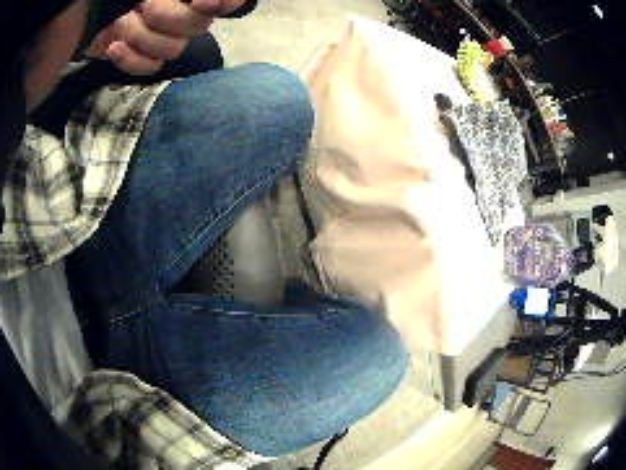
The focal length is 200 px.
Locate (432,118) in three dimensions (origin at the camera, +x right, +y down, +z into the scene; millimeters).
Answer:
(179, -179, 237)

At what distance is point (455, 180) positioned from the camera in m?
0.245

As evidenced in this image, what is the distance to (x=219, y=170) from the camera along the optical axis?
0.630 feet

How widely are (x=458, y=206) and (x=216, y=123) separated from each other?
0.329 metres

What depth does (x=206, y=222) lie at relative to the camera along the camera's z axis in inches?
8.24

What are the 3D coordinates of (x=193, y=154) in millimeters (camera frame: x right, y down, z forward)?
(-118, -79, 167)

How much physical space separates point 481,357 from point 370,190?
0.396m

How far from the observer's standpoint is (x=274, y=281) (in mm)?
329

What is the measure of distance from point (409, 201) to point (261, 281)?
10.24 inches

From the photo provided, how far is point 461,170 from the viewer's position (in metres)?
0.249

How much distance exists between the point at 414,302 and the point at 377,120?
0.948 feet

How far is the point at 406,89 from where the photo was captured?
0.236 metres

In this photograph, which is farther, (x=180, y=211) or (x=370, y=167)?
(x=370, y=167)

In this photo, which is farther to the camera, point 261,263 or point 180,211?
point 261,263

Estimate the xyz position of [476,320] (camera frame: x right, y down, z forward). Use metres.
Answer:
(0.273, 0.144, 0.244)

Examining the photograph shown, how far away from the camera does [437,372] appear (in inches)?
10.17

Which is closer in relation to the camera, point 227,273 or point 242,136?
point 242,136

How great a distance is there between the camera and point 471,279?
24.8cm

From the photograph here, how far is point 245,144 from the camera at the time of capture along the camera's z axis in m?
0.199

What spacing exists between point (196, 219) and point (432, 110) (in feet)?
1.183

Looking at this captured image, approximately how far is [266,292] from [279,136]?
0.239 metres
